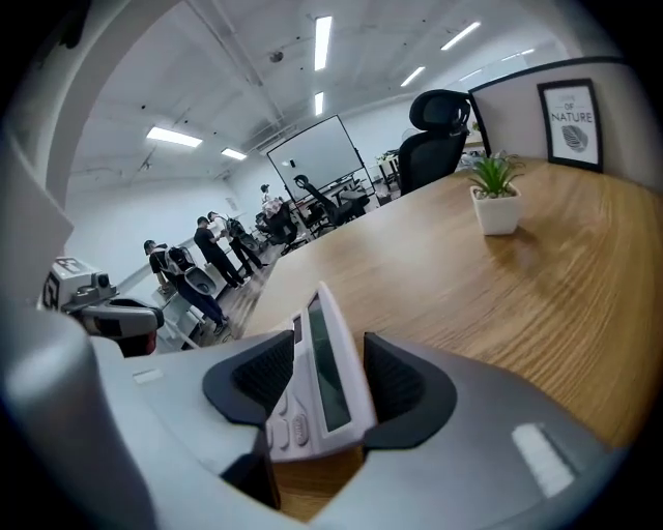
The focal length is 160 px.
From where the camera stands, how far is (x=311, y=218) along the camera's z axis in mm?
3133

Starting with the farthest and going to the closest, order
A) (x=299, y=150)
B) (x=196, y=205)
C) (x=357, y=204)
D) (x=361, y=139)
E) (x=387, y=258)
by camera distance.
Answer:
(x=361, y=139) > (x=196, y=205) > (x=299, y=150) > (x=357, y=204) > (x=387, y=258)

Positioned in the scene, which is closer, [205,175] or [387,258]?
[387,258]

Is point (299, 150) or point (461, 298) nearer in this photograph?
point (461, 298)

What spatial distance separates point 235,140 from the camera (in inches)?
138.84

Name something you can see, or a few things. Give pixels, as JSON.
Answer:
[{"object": "calculator", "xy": [317, 378]}]

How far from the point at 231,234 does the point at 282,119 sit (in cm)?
420.6

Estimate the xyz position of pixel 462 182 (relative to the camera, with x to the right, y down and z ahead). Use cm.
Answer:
(30.8, -18.3, 27.5)

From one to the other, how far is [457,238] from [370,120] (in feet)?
21.88

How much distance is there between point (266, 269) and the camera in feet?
10.45

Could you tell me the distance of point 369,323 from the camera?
0.14m

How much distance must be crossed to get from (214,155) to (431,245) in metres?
5.75

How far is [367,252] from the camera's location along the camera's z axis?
0.24 meters

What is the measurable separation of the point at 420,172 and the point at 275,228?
8.197ft

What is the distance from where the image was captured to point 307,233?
3086 millimetres

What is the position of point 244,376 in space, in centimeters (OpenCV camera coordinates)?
(-4.1, 5.6, 6.0)

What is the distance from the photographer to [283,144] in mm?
2009

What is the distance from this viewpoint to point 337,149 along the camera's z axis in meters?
2.10
